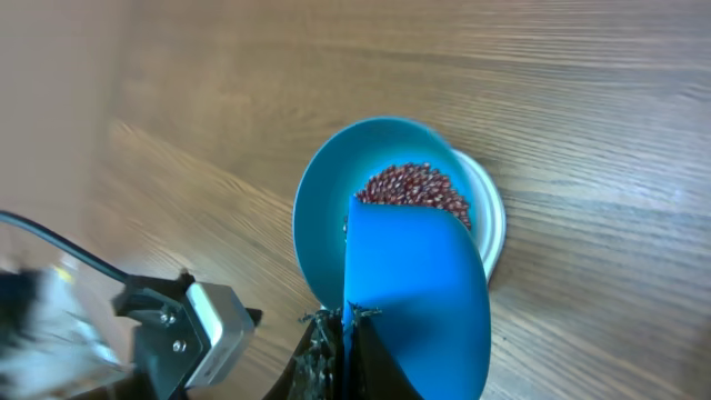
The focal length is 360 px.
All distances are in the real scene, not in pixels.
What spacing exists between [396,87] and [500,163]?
147 millimetres

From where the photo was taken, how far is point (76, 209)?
2.763ft

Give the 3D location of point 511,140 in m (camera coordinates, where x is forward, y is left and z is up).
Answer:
(0.329, -0.146, 0.053)

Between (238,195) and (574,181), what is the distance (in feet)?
1.403

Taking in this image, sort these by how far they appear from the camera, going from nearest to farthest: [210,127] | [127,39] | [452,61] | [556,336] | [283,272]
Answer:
1. [556,336]
2. [452,61]
3. [283,272]
4. [210,127]
5. [127,39]

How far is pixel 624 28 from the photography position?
28.9cm

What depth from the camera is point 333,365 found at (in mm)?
65

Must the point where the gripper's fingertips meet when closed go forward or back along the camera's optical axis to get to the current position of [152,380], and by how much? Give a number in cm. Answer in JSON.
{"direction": "forward", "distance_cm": 10.7}

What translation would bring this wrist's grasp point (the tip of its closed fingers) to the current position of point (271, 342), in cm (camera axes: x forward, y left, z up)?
(37.3, 10.5, -15.3)

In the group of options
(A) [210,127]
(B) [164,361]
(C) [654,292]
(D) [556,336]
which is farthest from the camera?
(A) [210,127]

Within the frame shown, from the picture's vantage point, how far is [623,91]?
11.23 inches

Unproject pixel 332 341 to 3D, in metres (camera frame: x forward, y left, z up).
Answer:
(0.073, 0.004, -0.029)

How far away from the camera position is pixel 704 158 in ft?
0.836

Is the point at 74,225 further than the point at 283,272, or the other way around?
the point at 74,225

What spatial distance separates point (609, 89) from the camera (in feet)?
0.954

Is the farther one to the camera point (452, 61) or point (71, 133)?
point (71, 133)

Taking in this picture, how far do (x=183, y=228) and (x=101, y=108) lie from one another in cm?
44.0

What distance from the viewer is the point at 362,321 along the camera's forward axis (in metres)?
0.083

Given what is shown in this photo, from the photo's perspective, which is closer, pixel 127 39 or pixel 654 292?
pixel 654 292

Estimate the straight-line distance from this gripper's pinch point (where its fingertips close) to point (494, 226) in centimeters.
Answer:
24.3

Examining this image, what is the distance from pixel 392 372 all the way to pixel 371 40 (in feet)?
1.406

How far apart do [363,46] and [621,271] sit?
34.8 cm

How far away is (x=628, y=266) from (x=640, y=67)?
0.512 feet

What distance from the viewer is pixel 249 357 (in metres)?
0.489

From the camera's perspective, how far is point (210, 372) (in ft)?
0.627

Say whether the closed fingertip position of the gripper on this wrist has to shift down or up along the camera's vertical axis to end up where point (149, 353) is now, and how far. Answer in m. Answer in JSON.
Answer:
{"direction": "down", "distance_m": 0.051}

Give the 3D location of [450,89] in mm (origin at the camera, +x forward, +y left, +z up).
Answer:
(367, -100, 111)
